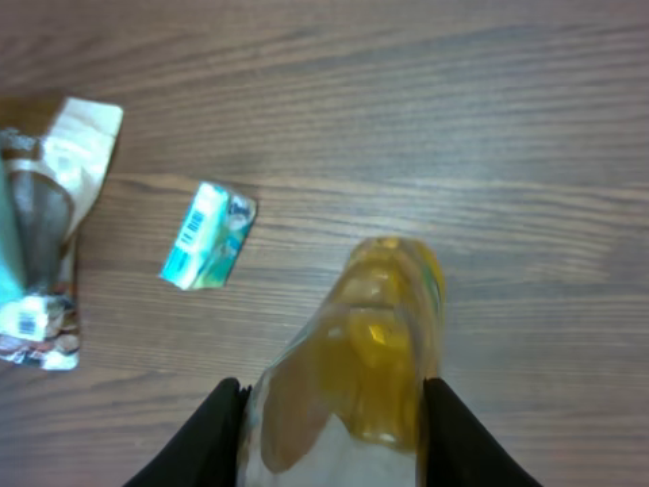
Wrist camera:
Operator: Give an estimate of the overall length of the small teal packet seen at (219, 218). Give it in inches. Tell me briefly.
Robot: The estimate for the length of the small teal packet seen at (219, 218) is 3.0 inches.
Operator: What is the depth value of the small teal packet seen at (219, 218) in inches? Tell me briefly.
Robot: The small teal packet seen at (219, 218) sits 11.9 inches from the camera.
